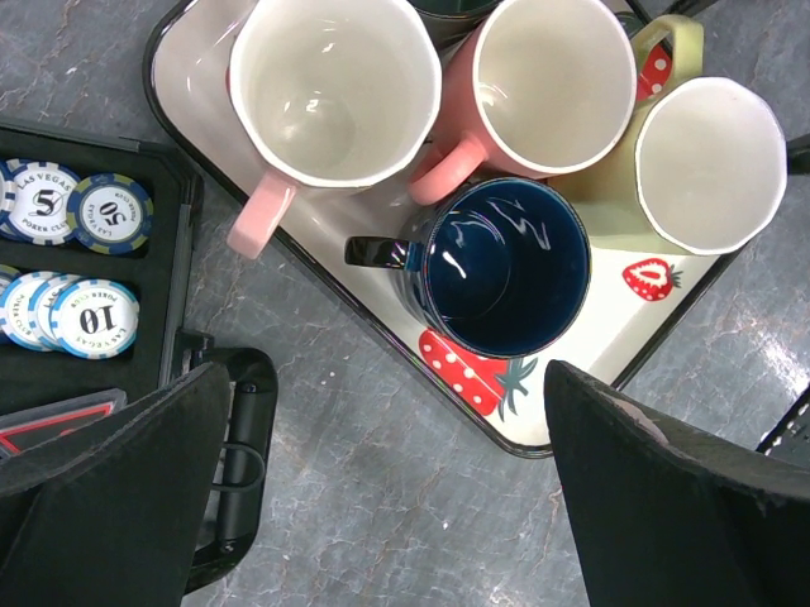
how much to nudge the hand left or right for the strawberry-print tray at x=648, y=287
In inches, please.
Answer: 7.3 inches to the right
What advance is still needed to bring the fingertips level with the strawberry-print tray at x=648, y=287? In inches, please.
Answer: around 6.7 inches
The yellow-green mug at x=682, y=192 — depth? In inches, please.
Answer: around 11.1 inches
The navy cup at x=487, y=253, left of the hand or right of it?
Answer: right
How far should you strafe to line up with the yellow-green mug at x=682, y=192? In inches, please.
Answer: 6.1 inches to the right
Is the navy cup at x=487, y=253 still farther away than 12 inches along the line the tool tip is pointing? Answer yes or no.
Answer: no
